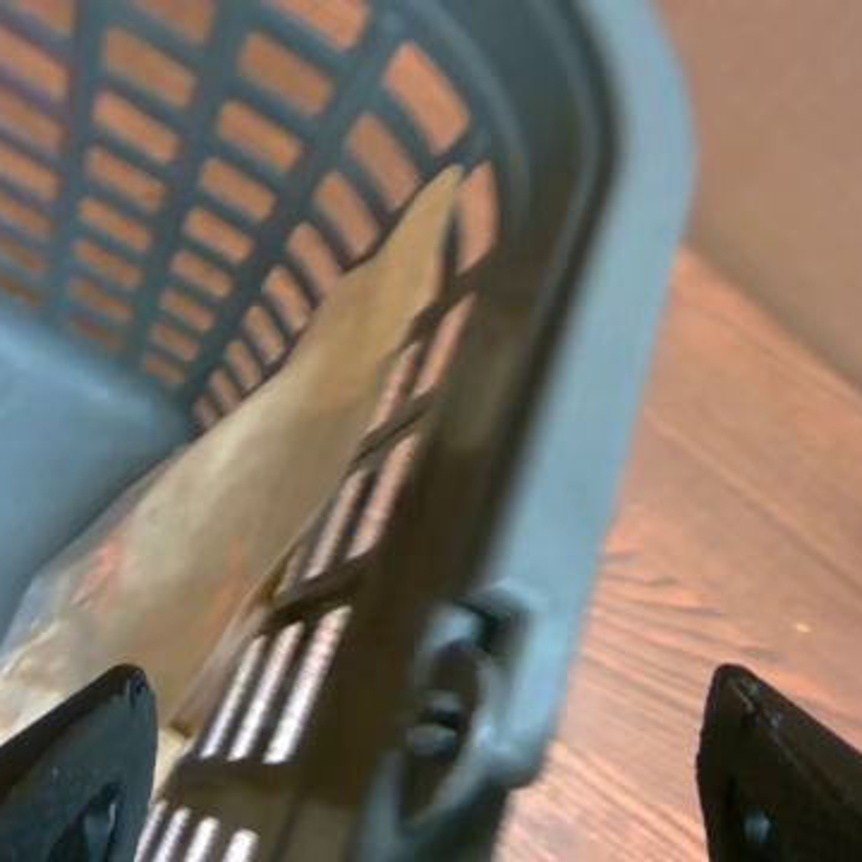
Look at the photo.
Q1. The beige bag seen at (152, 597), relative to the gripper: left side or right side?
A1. Left

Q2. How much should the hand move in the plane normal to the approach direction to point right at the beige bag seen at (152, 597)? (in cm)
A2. 5.8 cm to the left, then 3.5 cm down

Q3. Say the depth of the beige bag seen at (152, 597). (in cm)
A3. ~17.0 cm

